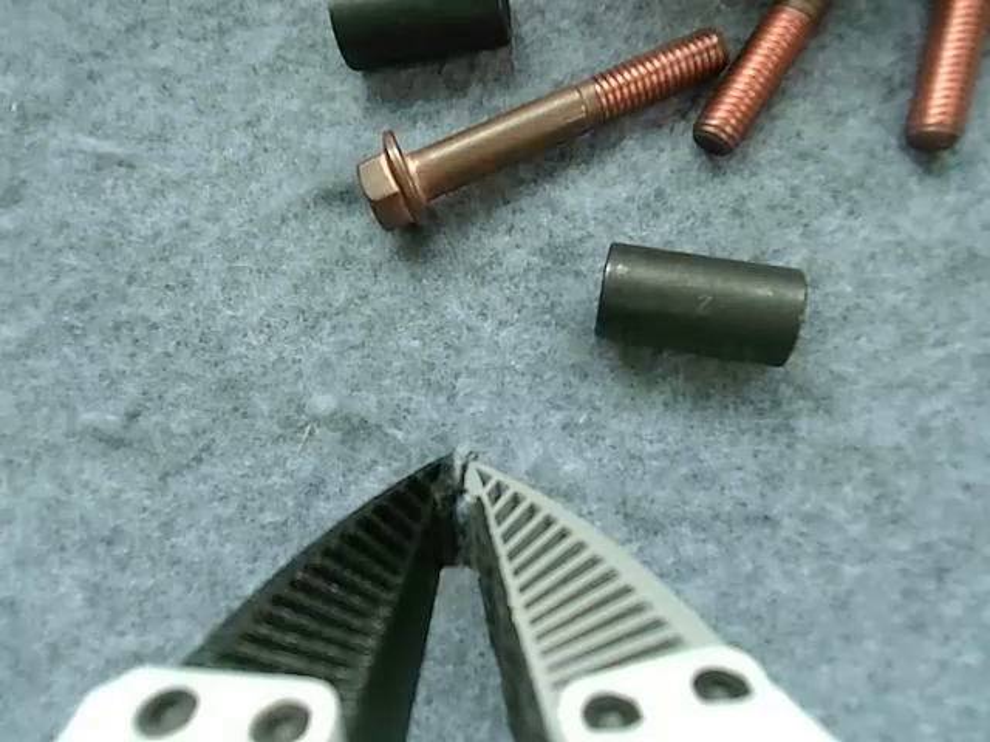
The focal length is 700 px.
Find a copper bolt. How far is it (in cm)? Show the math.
Location: (399, 184)
Endpoints: (366, 196), (679, 38)
Apparent size = √((679 − 366)² + (196 − 38)²) = 351 px
Physical size ≈ 6.8 cm
Distance = focal length × physical size ÷ apparent size = 700 × 6.8 ÷ 351 = 13.6 cm
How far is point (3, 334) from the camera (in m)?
0.16
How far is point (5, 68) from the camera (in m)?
0.17
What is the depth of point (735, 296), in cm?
12.0
